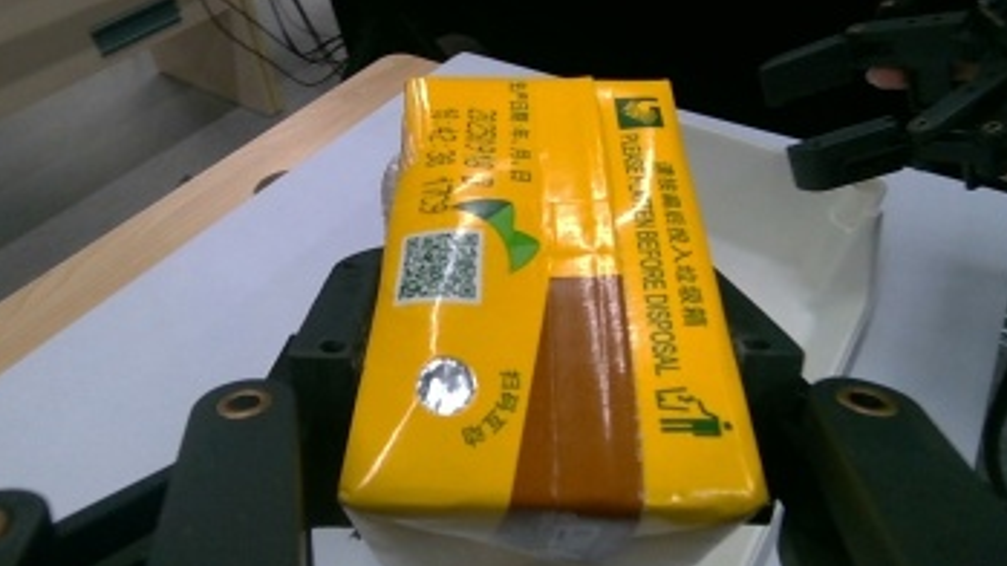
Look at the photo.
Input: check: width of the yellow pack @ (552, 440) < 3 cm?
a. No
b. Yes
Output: a
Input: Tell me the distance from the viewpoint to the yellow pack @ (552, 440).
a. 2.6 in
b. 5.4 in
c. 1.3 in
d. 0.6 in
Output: a
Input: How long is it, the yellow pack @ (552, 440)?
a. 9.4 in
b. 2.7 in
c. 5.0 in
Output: b
